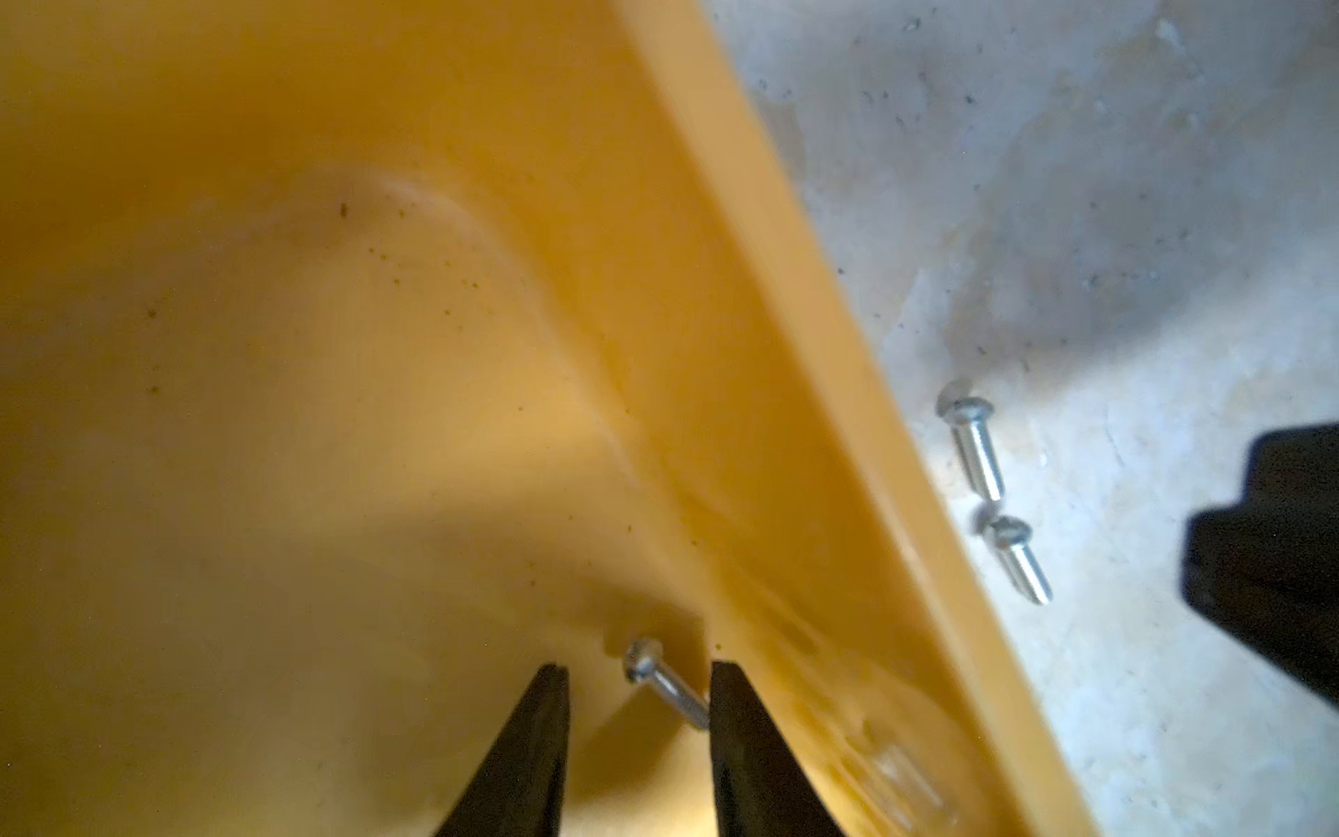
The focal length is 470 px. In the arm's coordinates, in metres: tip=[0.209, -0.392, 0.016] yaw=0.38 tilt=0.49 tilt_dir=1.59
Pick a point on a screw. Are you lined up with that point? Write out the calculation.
Screw: pixel (644, 660)
Where the gripper would land: (658, 682)
Error right in the image ≈ -0.003 m
Error up in the image ≈ 0.006 m
Image right, in the arm's axes = (cos(yaw), sin(yaw)) = (cos(0.38), sin(0.38)) = (0.929, 0.371)
Image up, in the arm's axes = (-sin(yaw), cos(yaw)) = (-0.371, 0.929)
Move = error right · image right + error up · image up = -0.003 · (0.929, 0.371) + 0.006 · (-0.371, 0.929) = (-0.005, 0.004) m
Goal = tip + move = (0.209, -0.392) + (-0.005, 0.004) = (0.204, -0.388) m
Length of the move = √((-0.005)² + 0.004²) = 0.006 m
Lined up (within 0.02 m)? 0.006 < 0.02, so yes
